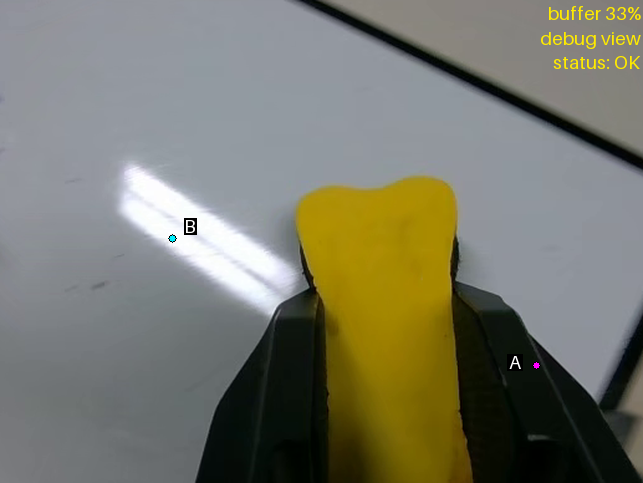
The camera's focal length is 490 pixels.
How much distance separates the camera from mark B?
126 mm.
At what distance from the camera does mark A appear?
69 mm.
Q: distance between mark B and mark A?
91 mm.
